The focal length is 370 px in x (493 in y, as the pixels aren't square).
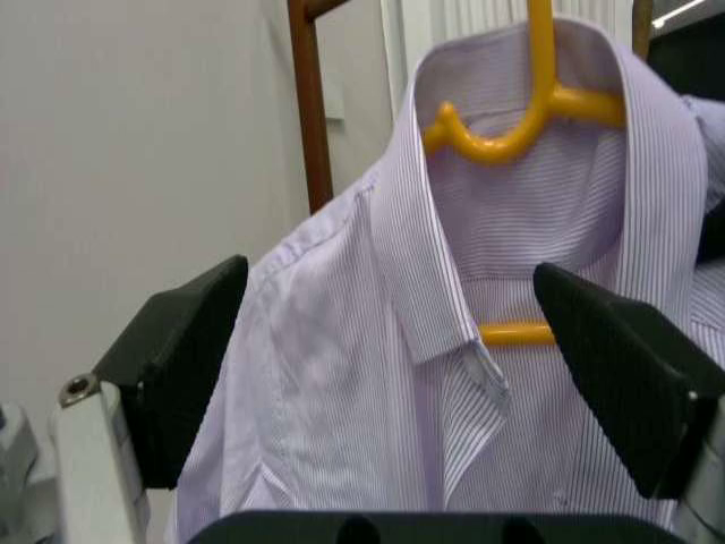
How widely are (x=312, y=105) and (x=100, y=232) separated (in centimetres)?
37.3

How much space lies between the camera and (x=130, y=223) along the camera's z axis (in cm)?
50.0

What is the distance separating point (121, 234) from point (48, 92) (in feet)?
0.47

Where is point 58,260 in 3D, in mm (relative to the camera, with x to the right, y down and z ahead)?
(-360, -12, 437)

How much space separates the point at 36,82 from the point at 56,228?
12.8 centimetres

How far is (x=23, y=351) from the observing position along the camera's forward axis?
0.41 metres

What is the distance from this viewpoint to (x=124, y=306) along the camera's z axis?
0.49 m

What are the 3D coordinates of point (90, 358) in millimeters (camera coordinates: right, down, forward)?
(-338, 80, 458)

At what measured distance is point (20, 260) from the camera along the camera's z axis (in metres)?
0.41

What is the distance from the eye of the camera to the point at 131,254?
49.9 cm

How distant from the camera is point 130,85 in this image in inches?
20.05

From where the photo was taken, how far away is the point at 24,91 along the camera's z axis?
1.378ft

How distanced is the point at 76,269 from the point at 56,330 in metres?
0.06

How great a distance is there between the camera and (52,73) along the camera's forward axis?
1.444ft
